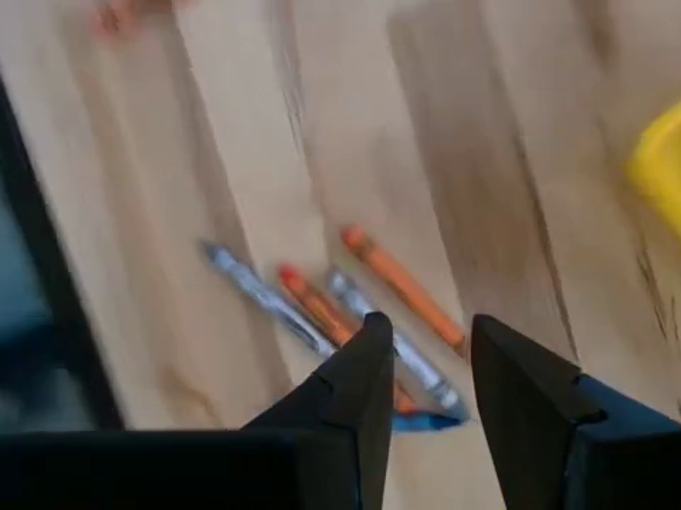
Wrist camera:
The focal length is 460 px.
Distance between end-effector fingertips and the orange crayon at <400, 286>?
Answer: Close to 9.3 cm.
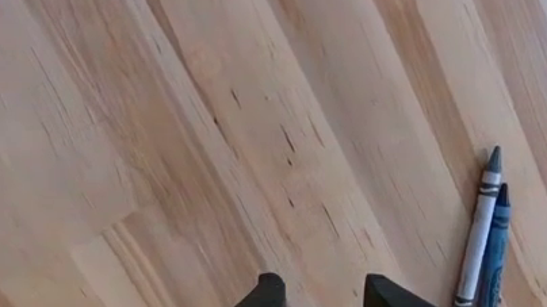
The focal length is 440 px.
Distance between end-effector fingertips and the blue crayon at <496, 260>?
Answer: Close to 15.1 cm.
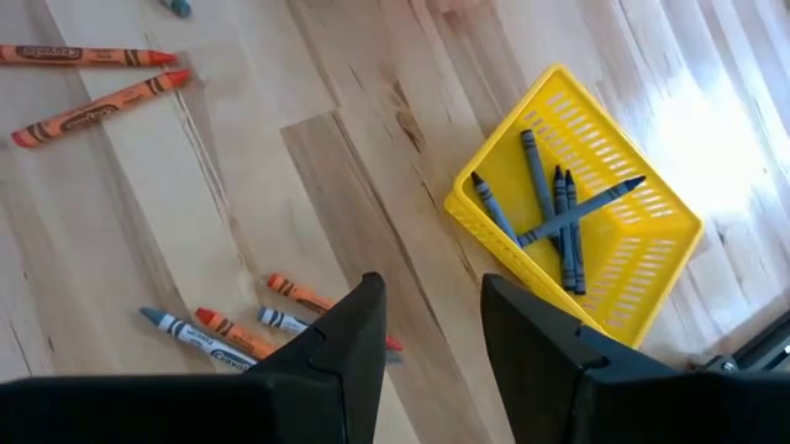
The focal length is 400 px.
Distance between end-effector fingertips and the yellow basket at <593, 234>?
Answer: Close to 23.9 cm.
